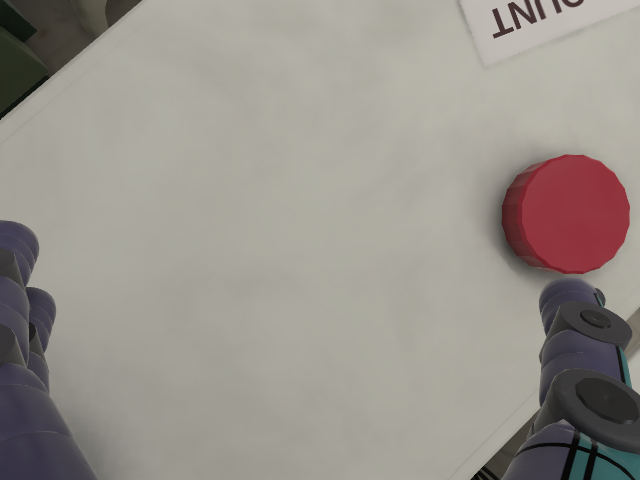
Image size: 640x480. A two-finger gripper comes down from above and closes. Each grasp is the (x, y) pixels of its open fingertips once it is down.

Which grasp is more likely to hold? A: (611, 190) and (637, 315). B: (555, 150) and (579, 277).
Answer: B

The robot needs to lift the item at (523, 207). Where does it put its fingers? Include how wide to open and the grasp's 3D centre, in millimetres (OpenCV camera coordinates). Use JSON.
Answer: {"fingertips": [[552, 150], [564, 279]], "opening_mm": 90, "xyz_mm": [166, -17, 295]}

